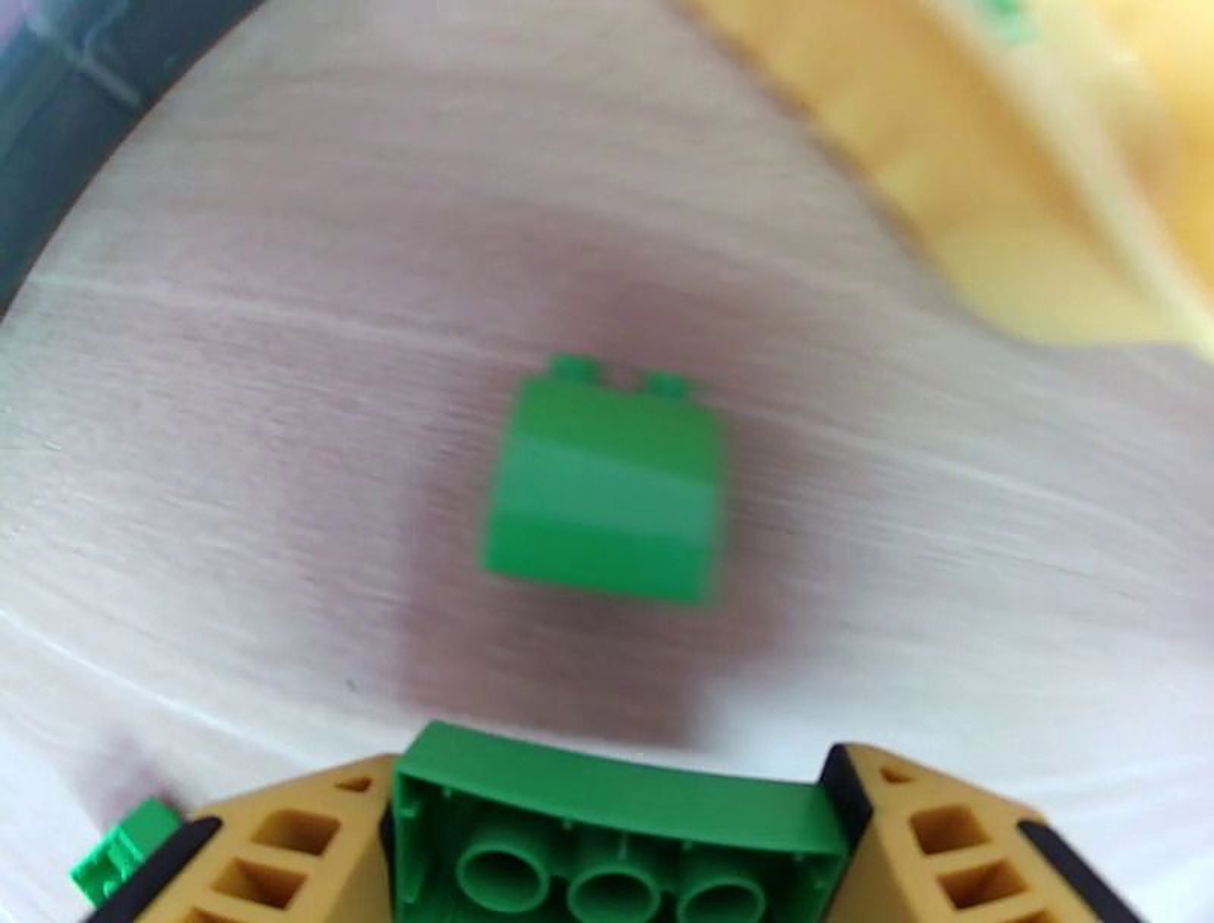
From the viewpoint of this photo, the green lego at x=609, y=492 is 8.6 centimeters away.
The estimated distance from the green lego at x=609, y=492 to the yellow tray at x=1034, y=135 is 7.4 centimeters.
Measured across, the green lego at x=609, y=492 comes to 3.1 centimeters.
